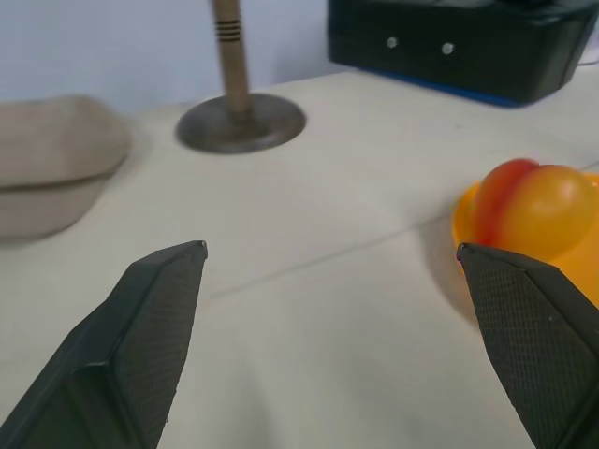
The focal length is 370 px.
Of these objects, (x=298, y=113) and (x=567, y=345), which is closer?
(x=567, y=345)

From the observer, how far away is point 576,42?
463 millimetres

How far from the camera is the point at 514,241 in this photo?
221mm

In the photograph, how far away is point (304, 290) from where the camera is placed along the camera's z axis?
24.1 centimetres

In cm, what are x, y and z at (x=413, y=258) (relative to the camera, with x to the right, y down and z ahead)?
(8.0, 2.4, 26.1)

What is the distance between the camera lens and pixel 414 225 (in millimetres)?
289

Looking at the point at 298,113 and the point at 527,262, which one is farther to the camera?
the point at 298,113

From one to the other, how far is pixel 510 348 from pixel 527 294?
14mm

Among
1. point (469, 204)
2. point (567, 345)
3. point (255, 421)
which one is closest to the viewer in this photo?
point (567, 345)

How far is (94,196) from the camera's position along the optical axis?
342mm

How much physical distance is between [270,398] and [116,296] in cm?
13.8

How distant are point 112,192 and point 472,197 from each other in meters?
0.31

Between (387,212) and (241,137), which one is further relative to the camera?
(241,137)

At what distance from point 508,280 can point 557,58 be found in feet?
1.66

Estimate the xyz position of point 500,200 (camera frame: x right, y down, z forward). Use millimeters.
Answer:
(125, -15, 230)

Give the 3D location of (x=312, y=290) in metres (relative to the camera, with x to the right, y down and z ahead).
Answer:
(0.008, 0.043, 0.241)

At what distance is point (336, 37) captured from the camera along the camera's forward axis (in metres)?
0.60

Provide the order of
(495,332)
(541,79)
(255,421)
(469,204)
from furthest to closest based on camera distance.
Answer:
(541,79)
(469,204)
(255,421)
(495,332)

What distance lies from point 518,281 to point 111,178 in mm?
381

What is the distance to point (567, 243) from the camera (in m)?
0.22

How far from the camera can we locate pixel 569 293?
0.07 metres

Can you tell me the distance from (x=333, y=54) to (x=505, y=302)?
612 mm

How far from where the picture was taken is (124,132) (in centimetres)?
40.0
